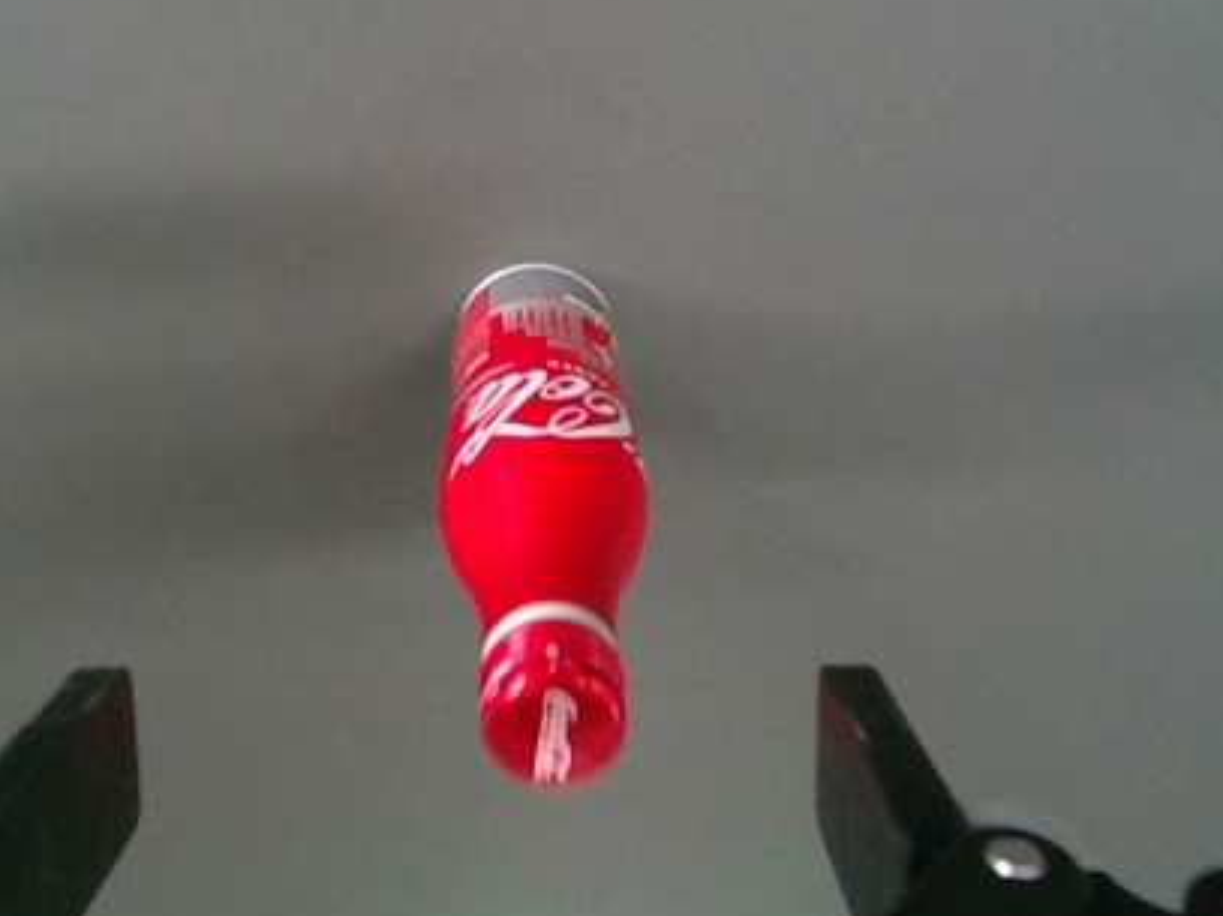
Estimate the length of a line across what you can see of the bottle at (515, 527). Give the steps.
True span: about 4.3 cm
Edge pixels: (443, 527), (644, 527)
Apparent span = 644 - 443 = 201 px
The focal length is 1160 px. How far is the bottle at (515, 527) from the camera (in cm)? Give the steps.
Distance = focal length * true span / apparent span = 1160 * 4.3 / 201 = 24.8 cm
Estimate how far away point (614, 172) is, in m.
0.36
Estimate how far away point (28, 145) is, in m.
0.35
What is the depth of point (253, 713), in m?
0.43
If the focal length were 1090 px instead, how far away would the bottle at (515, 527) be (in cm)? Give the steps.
Distance = focal length * true span / apparent span = 1090 * 4.3 / 201 = 23.3 cm
